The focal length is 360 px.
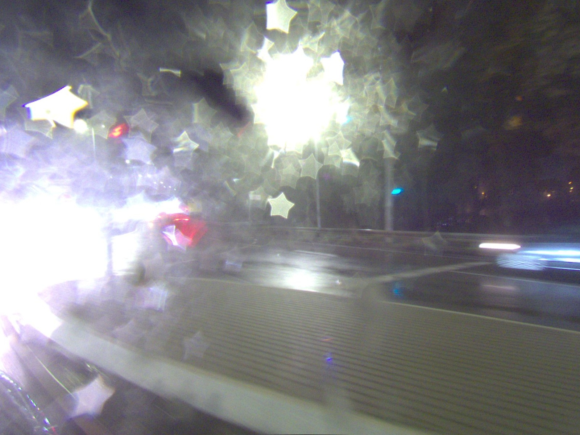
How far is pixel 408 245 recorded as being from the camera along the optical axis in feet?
48.8

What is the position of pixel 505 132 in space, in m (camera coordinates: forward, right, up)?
(14.19, 8.72, 3.35)

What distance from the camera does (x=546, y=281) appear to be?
307 inches

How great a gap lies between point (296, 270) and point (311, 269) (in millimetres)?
435

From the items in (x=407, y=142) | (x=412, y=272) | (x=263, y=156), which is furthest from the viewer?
(x=263, y=156)

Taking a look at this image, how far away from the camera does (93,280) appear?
26.6 ft

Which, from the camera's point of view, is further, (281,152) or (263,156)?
(281,152)

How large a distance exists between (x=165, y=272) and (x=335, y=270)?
463cm

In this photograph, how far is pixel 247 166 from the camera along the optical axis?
36484mm

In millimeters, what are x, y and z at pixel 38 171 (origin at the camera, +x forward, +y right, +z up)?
(25016, -16725, 2972)

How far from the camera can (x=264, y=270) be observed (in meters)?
9.69

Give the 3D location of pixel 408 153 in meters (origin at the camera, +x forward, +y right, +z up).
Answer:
(16.16, 5.37, 2.84)

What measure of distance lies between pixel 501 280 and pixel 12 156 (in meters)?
28.4

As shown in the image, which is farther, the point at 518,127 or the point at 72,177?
the point at 72,177

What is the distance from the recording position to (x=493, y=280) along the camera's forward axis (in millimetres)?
7569

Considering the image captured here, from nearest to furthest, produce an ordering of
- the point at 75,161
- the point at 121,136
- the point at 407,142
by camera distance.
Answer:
the point at 121,136 < the point at 407,142 < the point at 75,161

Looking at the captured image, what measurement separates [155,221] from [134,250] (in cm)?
4551

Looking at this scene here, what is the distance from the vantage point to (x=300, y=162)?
31.0m

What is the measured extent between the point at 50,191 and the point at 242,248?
16499 millimetres

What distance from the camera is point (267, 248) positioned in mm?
16334

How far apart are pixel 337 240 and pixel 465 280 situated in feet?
37.2

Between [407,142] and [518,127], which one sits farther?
[407,142]

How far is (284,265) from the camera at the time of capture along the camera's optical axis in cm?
1066
